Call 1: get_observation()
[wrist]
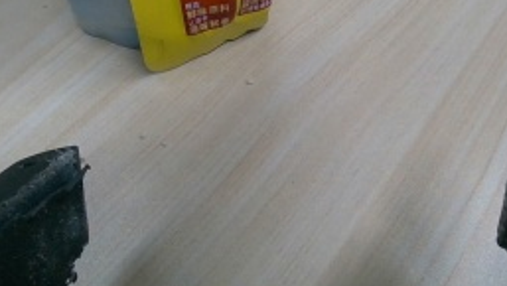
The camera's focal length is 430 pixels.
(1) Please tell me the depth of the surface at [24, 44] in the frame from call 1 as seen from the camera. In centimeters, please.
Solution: 14.4
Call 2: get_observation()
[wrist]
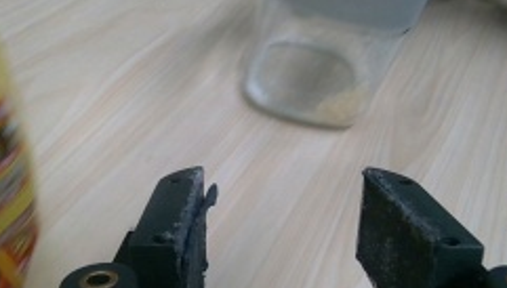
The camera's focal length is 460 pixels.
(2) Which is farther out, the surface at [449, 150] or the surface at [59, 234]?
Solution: surface at [449, 150]
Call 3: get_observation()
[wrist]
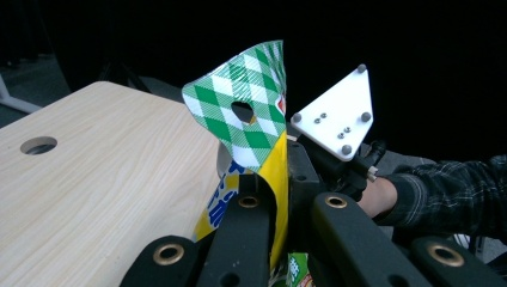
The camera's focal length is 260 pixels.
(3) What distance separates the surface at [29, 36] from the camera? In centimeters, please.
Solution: 191.1
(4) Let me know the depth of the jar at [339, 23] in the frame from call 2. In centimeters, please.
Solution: 20.5
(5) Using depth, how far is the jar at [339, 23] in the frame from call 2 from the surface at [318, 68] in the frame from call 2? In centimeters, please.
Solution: 2.9
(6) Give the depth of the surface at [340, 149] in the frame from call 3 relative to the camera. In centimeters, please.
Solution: 17.8
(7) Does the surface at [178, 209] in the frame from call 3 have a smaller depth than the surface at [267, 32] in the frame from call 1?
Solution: no
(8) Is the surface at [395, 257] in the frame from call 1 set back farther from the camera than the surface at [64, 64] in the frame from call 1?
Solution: no
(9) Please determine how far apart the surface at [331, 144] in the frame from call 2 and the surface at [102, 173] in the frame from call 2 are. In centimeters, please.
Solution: 12.1
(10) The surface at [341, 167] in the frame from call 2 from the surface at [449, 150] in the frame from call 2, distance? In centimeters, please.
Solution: 7.2
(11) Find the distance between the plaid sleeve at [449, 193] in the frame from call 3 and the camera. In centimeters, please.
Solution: 32.0
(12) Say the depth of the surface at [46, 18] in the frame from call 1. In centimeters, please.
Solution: 15.0
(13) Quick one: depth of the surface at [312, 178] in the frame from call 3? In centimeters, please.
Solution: 8.3
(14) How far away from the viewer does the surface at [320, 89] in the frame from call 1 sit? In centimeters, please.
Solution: 14.3
